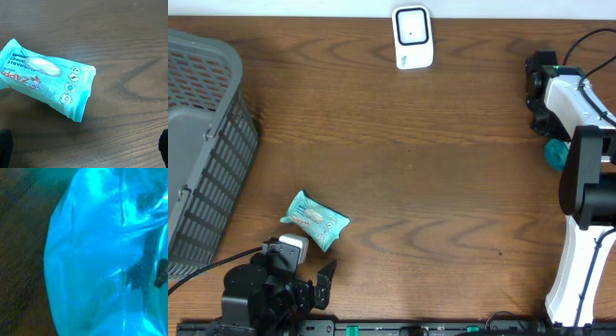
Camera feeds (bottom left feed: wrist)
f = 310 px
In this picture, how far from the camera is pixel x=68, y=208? About 6.5 cm from the camera.
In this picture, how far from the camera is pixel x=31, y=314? About 9.7 cm from the camera.
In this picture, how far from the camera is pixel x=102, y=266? About 6.0 cm from the camera.
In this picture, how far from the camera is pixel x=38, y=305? About 9.7 cm from the camera.
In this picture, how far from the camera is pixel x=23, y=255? About 9.3 cm from the camera.
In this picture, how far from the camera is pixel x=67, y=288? About 6.5 cm from the camera.
